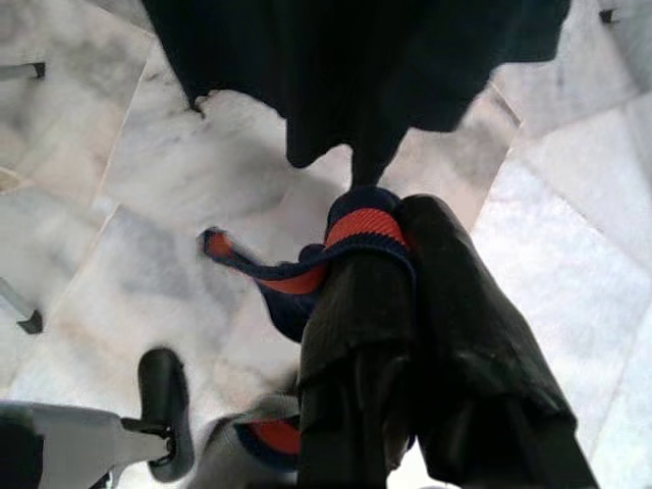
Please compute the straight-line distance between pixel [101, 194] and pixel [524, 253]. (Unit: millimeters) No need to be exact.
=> 720 millimetres.
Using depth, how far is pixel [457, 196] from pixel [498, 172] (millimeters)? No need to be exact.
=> 87 millimetres.
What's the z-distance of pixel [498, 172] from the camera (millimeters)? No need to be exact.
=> 724 millimetres.
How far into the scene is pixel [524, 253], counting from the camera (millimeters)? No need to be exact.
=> 704 millimetres.
